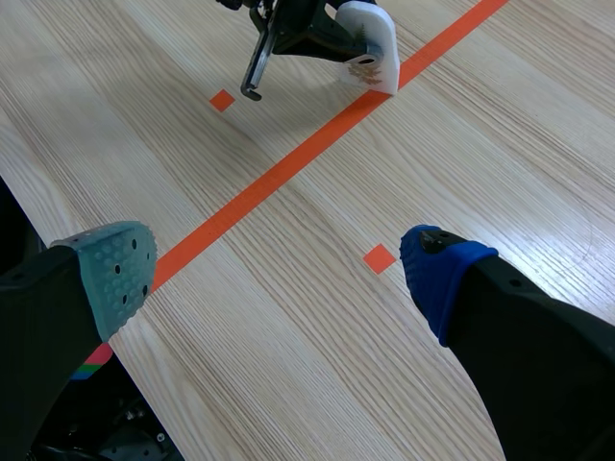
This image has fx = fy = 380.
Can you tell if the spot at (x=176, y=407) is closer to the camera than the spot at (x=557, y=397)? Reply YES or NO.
NO
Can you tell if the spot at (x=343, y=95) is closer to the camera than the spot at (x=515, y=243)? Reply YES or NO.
NO
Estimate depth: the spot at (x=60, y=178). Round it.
35 cm
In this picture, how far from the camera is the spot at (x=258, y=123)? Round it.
36 cm
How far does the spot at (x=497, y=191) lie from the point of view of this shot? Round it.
32 cm
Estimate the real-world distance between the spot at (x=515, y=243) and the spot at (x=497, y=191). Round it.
5 cm
